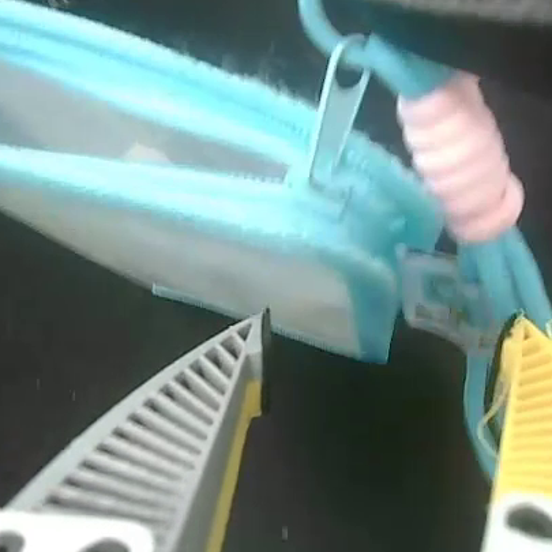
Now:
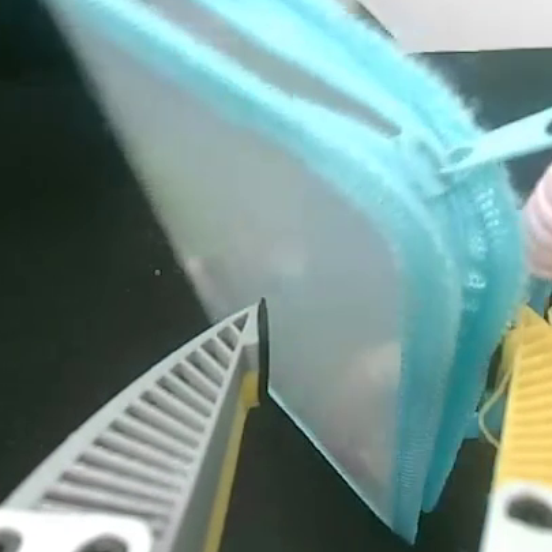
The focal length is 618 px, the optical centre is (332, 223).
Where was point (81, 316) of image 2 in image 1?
[9, 289]
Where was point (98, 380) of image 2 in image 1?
[40, 342]
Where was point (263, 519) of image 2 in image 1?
hidden
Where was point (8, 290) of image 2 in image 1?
out of view
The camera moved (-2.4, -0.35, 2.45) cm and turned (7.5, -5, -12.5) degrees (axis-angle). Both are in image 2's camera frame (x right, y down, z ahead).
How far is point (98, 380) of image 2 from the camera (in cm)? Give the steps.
Match in image 1: (40, 342)
Lens distortion: small
Corrected for the turn = (40, 342) rotated by (-7.5, 5, 12.5) degrees = (69, 361)
Shift in x = 69 - 98 = -29 px
Pixels from centre = 69 - 332 = -263 px
Depth = (focal length × move right - pixels from centre × move ahead) / shift = (618 × (-2.4) - (-263) × 2.45) / (-29) = (-1483.2 - (-644.35)) / (-29) = -838.85 / (-29) = 28.9 cm
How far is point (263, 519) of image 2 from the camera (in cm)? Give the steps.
Match in image 1: hidden, so can't triangulate
Estimated depth ≈ 25.5 cm
